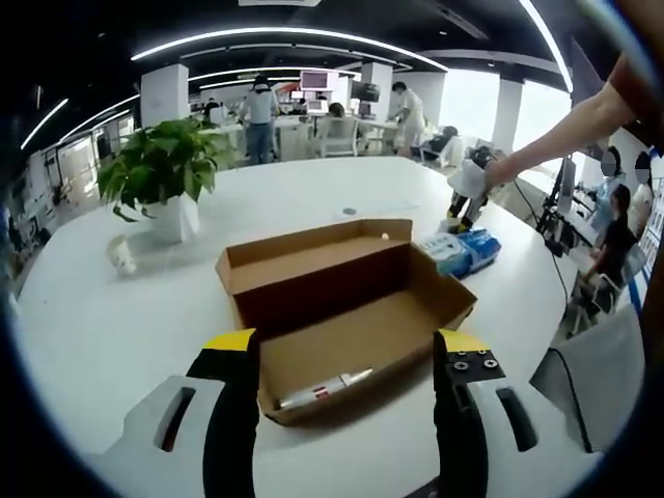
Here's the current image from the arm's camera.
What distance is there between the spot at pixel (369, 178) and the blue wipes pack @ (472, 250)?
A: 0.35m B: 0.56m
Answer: B
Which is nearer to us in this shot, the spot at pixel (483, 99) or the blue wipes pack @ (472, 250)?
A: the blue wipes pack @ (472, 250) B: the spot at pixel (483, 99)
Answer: A
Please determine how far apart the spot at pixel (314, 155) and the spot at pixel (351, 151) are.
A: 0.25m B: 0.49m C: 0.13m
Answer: B
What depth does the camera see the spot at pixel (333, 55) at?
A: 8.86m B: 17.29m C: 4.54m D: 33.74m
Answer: C
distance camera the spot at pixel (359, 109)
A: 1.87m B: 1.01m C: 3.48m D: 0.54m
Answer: C
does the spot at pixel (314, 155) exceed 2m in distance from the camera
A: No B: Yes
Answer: B
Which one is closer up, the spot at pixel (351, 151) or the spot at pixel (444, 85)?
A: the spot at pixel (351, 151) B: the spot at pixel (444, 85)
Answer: A
